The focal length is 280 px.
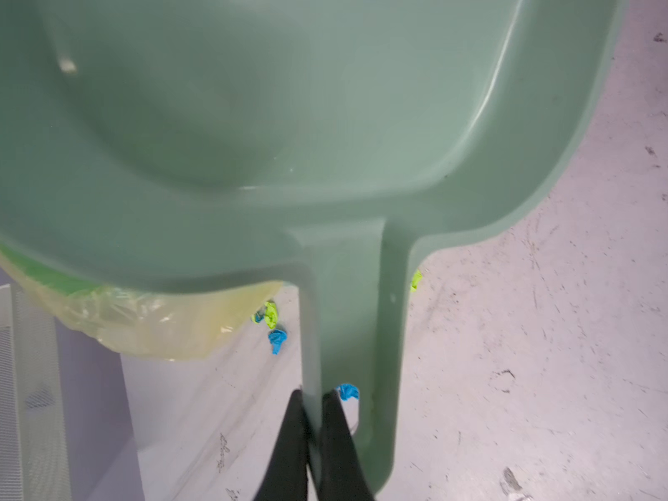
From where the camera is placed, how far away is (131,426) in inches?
18.40

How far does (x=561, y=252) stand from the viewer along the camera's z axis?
29.8 cm

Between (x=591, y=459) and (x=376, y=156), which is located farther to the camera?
(x=591, y=459)

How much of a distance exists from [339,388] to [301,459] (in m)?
0.026

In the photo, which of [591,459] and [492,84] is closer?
[492,84]

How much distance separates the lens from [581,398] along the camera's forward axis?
0.280m

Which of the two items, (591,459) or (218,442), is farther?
(218,442)

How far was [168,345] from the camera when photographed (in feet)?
0.517

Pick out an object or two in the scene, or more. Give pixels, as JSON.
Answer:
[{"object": "pale green dustpan", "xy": [269, 109]}]

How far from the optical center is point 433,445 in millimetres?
313

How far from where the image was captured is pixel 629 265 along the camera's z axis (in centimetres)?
28.0

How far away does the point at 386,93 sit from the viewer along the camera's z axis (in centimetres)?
9.1

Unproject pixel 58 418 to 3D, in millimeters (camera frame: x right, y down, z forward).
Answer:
(-338, 192, 324)

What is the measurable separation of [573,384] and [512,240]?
0.136m

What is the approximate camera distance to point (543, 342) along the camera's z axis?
294mm

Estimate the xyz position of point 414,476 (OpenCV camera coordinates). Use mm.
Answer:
(86, 230, 315)

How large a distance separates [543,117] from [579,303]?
275 millimetres

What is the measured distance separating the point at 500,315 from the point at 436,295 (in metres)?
0.064
